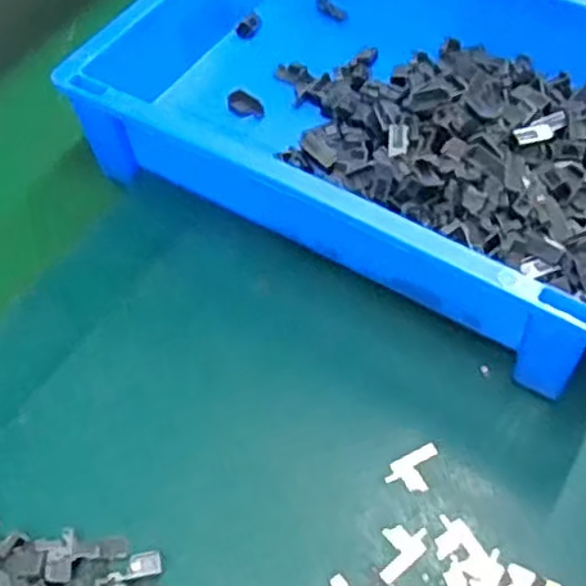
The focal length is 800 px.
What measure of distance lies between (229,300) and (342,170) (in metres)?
0.095

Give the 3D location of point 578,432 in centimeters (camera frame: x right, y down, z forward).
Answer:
(13.3, 6.5, 37.0)

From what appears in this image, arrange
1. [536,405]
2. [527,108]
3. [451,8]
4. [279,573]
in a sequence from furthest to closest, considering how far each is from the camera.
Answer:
[451,8] > [527,108] > [536,405] > [279,573]

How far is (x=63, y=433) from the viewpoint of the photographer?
37.2 centimetres

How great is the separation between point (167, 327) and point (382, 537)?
14.4cm

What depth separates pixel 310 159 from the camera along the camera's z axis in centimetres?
43.7

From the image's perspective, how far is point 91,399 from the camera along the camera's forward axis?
0.382 m

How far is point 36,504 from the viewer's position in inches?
13.86

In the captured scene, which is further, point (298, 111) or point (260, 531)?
point (298, 111)

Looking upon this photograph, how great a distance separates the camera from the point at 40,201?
18.33 inches

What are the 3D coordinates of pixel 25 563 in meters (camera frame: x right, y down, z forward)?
(-0.106, 0.107, 0.329)

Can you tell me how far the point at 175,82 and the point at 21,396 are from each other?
21.2 cm

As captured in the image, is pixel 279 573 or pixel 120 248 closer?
pixel 279 573

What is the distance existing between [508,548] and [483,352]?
3.69 inches

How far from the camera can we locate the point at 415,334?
395 millimetres

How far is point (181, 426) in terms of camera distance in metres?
0.371

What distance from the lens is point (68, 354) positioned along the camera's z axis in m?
0.394

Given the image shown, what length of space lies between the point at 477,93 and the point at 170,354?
0.724 ft

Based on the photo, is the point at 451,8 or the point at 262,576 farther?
the point at 451,8

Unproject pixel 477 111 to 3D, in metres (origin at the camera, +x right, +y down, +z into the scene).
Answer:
(0.098, -0.097, 0.420)

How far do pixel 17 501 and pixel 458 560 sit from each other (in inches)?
7.42

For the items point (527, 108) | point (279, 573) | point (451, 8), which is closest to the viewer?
point (279, 573)

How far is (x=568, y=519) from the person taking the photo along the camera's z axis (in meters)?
0.350
